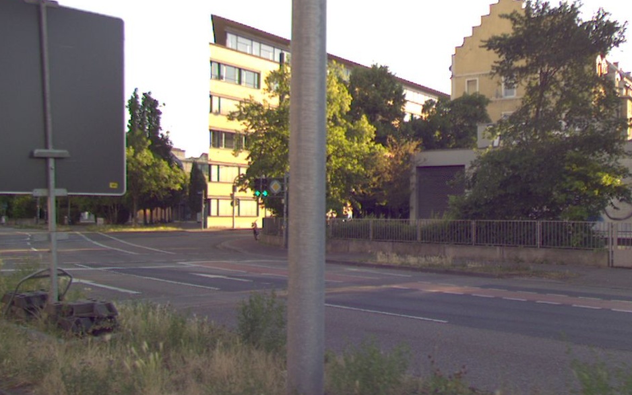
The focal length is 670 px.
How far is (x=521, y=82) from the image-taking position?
2260 centimetres

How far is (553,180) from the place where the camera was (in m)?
20.7

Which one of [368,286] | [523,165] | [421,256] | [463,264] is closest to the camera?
[368,286]

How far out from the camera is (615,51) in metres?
22.1

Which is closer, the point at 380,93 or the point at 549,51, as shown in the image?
the point at 549,51

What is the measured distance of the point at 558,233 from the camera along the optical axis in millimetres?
20587

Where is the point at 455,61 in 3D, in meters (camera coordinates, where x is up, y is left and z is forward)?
(13.26, -14.07, 66.05)

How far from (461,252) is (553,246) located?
340 centimetres

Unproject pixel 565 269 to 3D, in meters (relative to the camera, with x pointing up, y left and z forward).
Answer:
(-2.11, -7.50, 19.56)

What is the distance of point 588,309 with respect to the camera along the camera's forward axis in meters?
11.0

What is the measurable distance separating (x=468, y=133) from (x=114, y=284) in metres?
38.9

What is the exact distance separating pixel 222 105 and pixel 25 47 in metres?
66.0

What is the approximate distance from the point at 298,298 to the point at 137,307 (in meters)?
3.04

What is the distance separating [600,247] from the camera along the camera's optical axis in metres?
19.6

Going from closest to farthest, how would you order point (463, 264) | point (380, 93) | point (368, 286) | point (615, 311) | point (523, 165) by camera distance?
point (615, 311), point (368, 286), point (523, 165), point (463, 264), point (380, 93)

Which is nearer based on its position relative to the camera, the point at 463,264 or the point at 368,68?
the point at 463,264

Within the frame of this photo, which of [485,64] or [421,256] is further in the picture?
[485,64]

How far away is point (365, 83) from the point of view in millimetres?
46954

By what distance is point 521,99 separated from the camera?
966 inches

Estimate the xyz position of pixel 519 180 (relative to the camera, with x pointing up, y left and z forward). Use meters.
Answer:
(0.53, -6.65, 21.31)

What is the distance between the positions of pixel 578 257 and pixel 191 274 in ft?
37.8

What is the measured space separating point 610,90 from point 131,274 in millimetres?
16406

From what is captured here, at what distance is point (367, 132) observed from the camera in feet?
136
